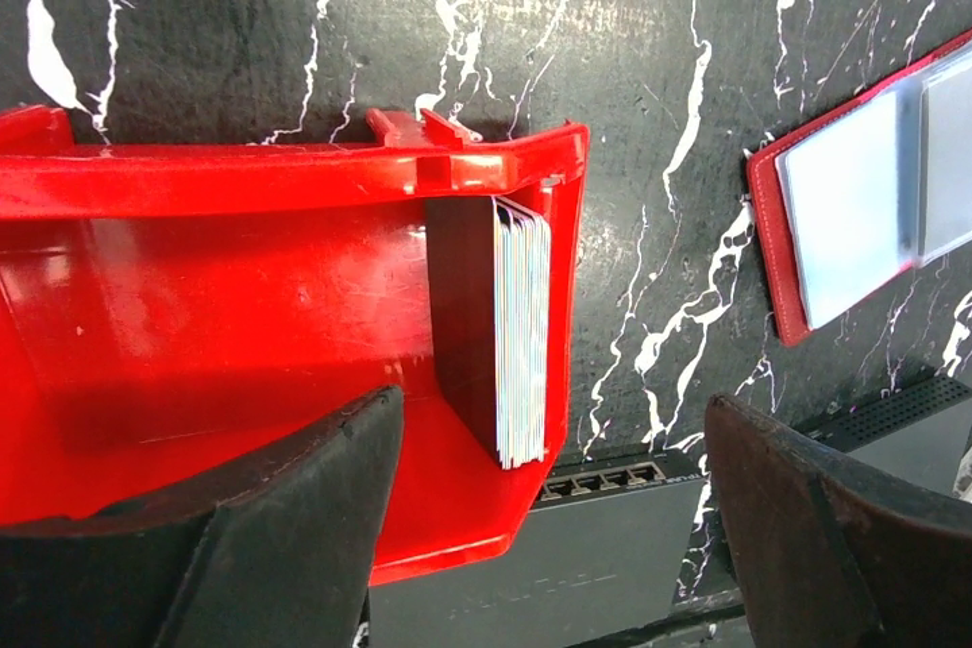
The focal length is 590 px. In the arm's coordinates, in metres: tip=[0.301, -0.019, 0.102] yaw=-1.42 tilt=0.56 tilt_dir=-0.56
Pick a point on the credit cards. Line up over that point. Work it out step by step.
Credit cards: at (521, 328)
Where the gripper would land: (513, 346)
Error right in the picture: about 0.003 m
Error up in the picture: about 0.006 m
Picture right, in the arm's axes = (cos(yaw), sin(yaw)) = (cos(-1.42), sin(-1.42)) = (0.150, -0.989)
Picture up, in the arm's axes = (-sin(yaw), cos(yaw)) = (0.989, 0.150)
Move = error right * picture right + error up * picture up = 0.003 * (0.150, -0.989) + 0.006 * (0.989, 0.150) = (0.006, -0.002) m
Goal = tip + move = (0.301, -0.019) + (0.006, -0.002) = (0.307, -0.021) m
Length of the move = sqrt(0.006^2 + (-0.002)^2) = 0.006 m
Lined up before moving (within 0.02 m)? 0.006 < 0.02, so yes
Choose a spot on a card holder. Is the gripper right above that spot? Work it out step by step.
Card holder: at (890, 176)
Where the gripper would land: (513, 346)
Error right in the picture: about 0.193 m
Error up in the picture: about 0.028 m
Picture right, in the arm's axes = (cos(yaw), sin(yaw)) = (cos(-1.42), sin(-1.42)) = (0.150, -0.989)
Picture up, in the arm's axes = (-sin(yaw), cos(yaw)) = (0.989, 0.150)
Move = error right * picture right + error up * picture up = 0.193 * (0.150, -0.989) + 0.028 * (0.989, 0.150) = (0.057, -0.187) m
Goal = tip + move = (0.301, -0.019) + (0.057, -0.187) = (0.358, -0.206) m
Length of the move = sqrt(0.057^2 + (-0.187)^2) = 0.195 m
Lined up (within 0.02 m)? 0.195 >= 0.02, so no
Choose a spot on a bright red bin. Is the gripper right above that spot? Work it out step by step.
Bright red bin: at (201, 324)
Where the gripper would land: (513, 346)
Error right in the picture: about -0.090 m
Error up in the picture: about -0.002 m
Picture right, in the arm's axes = (cos(yaw), sin(yaw)) = (cos(-1.42), sin(-1.42)) = (0.150, -0.989)
Picture up, in the arm's axes = (-sin(yaw), cos(yaw)) = (0.989, 0.150)
Move = error right * picture right + error up * picture up = -0.090 * (0.150, -0.989) + (-0.002) * (0.989, 0.150) = (-0.015, 0.089) m
Goal = tip + move = (0.301, -0.019) + (-0.015, 0.089) = (0.286, 0.070) m
Length of the move = sqrt((-0.015)^2 + 0.089^2) = 0.090 m
Lined up (within 0.02 m)? 0.090 >= 0.02, so no
